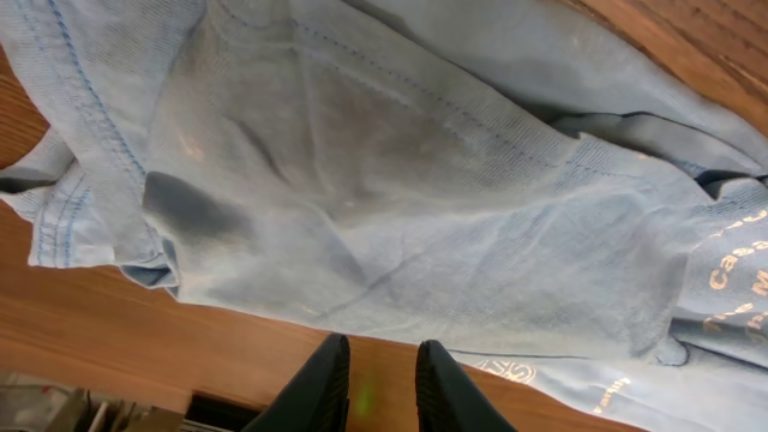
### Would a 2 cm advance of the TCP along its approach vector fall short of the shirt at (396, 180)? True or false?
true

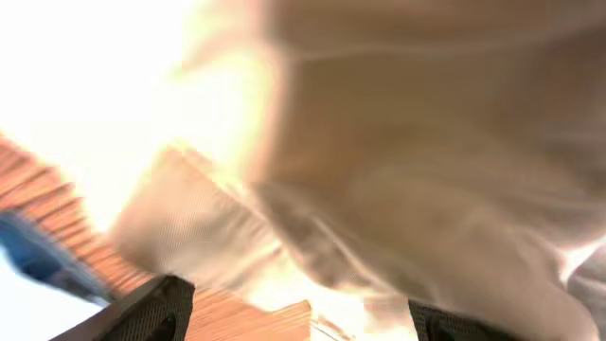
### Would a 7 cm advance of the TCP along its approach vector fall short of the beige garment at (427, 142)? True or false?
false

